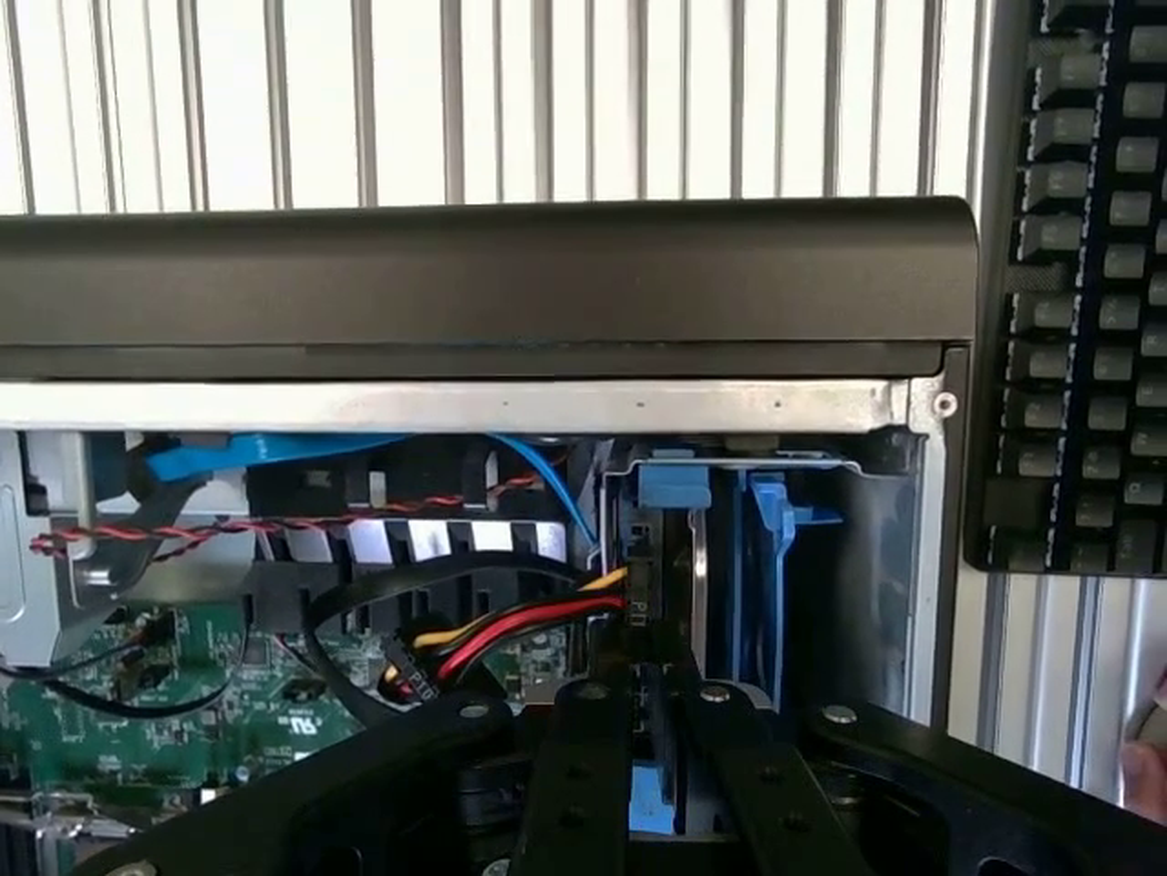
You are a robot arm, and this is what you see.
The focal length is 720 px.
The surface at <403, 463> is 11.1 cm above the table.
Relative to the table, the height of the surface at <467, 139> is 0.0 cm.
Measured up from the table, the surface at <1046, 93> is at 3.6 cm.
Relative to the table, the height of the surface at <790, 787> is 24.8 cm.
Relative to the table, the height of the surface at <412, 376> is 17.6 cm.
